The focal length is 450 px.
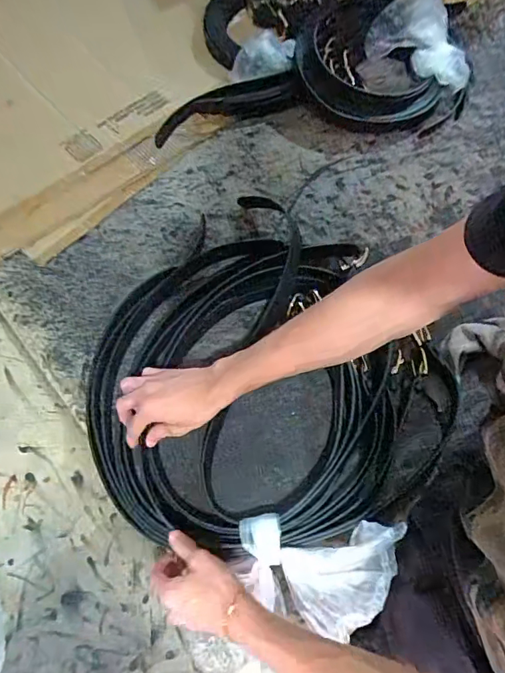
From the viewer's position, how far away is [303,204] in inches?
31.77

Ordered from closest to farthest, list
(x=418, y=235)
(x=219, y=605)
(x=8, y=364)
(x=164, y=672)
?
(x=219, y=605) → (x=164, y=672) → (x=8, y=364) → (x=418, y=235)

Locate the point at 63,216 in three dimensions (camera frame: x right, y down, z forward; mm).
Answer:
(-335, -212, 823)

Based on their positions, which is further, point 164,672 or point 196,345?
point 196,345

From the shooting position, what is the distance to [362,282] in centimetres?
41.4

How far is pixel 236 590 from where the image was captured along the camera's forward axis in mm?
434

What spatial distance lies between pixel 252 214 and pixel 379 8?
1.625 ft

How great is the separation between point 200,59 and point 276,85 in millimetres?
161

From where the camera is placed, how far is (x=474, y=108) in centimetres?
89.4

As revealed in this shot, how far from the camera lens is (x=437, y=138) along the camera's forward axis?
34.34 inches

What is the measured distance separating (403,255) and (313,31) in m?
0.802

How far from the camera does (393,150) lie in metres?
0.860

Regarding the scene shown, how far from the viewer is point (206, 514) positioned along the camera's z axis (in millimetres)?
558

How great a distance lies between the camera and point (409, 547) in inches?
20.54

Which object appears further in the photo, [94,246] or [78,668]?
[94,246]

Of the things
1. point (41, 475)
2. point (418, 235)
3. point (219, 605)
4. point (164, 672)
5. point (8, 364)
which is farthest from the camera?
point (418, 235)

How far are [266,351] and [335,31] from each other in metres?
0.781

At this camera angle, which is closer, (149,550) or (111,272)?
(149,550)

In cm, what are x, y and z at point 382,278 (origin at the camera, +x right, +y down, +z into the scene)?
(11.5, -5.1, 40.0)

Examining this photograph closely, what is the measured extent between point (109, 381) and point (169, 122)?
52.4 centimetres

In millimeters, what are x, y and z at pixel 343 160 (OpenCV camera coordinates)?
(172, -329, 858)

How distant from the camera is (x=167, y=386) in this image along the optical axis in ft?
1.700

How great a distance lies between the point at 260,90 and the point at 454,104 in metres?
0.380
